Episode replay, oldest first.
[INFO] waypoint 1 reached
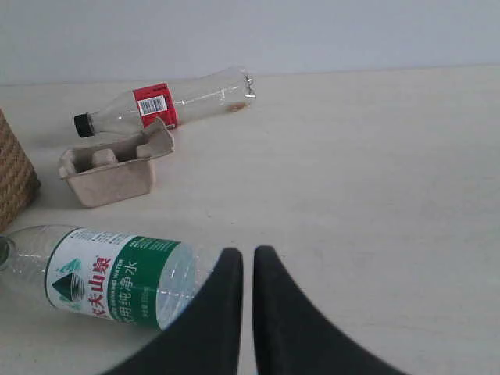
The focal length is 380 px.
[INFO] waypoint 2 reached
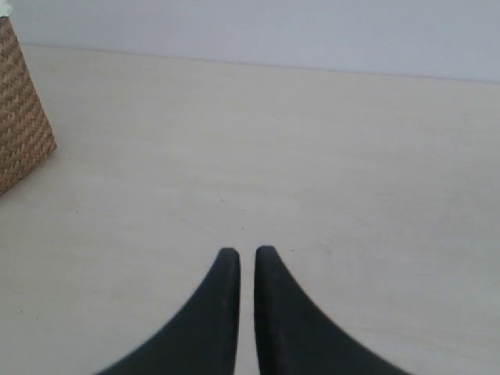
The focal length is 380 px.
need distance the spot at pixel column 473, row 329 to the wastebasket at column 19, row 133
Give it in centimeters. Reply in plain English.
roughly 43.5 cm
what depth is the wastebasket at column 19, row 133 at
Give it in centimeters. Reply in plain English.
38.9 cm from the camera.
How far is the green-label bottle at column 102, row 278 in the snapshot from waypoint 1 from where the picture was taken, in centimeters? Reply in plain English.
It's roughly 27.1 cm from the lens.
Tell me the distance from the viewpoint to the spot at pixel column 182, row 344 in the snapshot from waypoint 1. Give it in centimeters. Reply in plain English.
About 6.8 cm from the camera.
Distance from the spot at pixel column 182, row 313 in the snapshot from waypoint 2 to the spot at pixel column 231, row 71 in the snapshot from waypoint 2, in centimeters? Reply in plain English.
Around 60.5 cm, point to point.
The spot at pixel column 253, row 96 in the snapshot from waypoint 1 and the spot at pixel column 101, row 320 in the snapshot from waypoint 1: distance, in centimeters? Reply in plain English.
I get 38.1 cm.
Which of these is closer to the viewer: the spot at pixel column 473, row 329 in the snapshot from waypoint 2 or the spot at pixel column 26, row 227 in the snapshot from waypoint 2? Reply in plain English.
I'd say the spot at pixel column 473, row 329 in the snapshot from waypoint 2.
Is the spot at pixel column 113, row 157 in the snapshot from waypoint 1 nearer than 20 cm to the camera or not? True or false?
false
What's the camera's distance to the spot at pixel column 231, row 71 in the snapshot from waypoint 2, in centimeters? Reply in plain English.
It's about 65.2 cm away.
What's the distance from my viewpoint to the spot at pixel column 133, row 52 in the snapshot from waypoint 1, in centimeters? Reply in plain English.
Its depth is about 67.5 cm.
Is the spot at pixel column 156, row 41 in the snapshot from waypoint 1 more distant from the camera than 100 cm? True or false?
false
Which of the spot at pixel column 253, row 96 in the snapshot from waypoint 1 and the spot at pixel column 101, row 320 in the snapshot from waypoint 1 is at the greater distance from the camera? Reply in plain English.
The spot at pixel column 253, row 96 in the snapshot from waypoint 1 is further away.
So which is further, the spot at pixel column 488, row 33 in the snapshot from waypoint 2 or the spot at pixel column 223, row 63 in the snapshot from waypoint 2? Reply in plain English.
It's the spot at pixel column 223, row 63 in the snapshot from waypoint 2.
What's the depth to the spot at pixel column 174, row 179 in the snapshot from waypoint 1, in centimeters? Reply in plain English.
Roughly 45.2 cm from the viewpoint.
